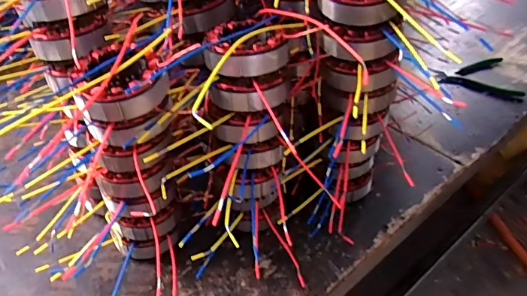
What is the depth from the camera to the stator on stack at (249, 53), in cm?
43.7
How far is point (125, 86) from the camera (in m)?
0.384
